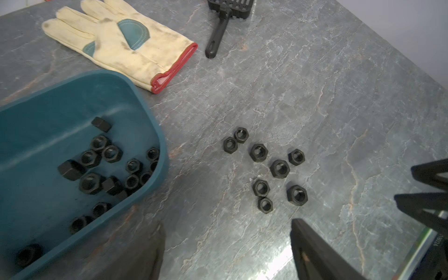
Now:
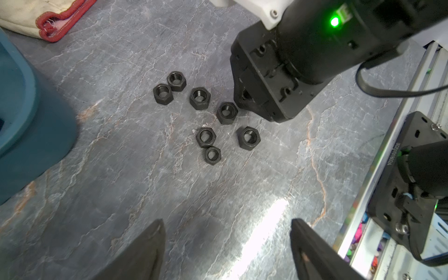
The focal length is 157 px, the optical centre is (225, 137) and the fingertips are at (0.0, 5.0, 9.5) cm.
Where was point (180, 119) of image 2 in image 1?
[240, 167]
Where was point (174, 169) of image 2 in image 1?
[233, 210]
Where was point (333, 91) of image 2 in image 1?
[379, 159]
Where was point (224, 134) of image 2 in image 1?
[275, 186]
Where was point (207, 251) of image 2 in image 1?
out of view
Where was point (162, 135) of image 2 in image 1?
[226, 179]
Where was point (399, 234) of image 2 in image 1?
out of view
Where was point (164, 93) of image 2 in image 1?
[230, 143]
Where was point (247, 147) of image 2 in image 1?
[295, 203]
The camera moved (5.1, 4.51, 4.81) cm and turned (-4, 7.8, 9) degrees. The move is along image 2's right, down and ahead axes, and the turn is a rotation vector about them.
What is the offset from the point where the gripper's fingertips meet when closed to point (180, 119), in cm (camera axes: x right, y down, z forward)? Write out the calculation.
In image 1: (240, 167)
Lens distortion: small
Corrected for the turn = (240, 167) rotated by (4, -7.8, -9) degrees = (222, 155)
Parallax in x = 222 - 180 = 42 px
Pixels from centre = 222 - 225 = -3 px
Depth = (focal length · move right - pixels from centre · move ahead) / parallax = (157 · 5.1 - (-3) · 4.81) / 42 = (800.7 - (-14.43)) / 42 = 815.13 / 42 = 19.4 cm
Right of the camera = (x - centre x) · depth / focal length = (180 - 225) · 19.4 / 157 = -5.6 cm
Down from the camera = (y - centre y) · depth / focal length = (119 - 137) · 19.4 / 157 = -2.2 cm
From the fingertips = (right, down, depth) - fingertips = (-5.6, -2.2, 19.4) - (0.0, 5.0, 9.5) = (-5.6, -7.2, 9.9) cm
Would closing now pinch that exact spot? no
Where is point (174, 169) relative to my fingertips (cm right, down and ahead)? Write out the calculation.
In image 1: (233, 210)
Lens distortion: small
Corrected for the turn = (233, 210) rotated by (4, -7.8, -9) degrees = (222, 197)
Parallax in x = 222 - 174 = 48 px
Pixels from centre = 222 - 225 = -3 px
Depth = (focal length · move right - pixels from centre · move ahead) / parallax = (157 · 5.1 - (-3) · 4.81) / 48 = (800.7 - (-14.43)) / 48 = 815.13 / 48 = 17.0 cm
Right of the camera ≈ -5.5 cm
Down from the camera ≈ 3.2 cm
From the fingertips = (right, down, depth) - fingertips = (-5.5, 3.2, 17.0) - (0.0, 5.0, 9.5) = (-5.5, -1.8, 7.5) cm
Would closing now pinch that exact spot? no
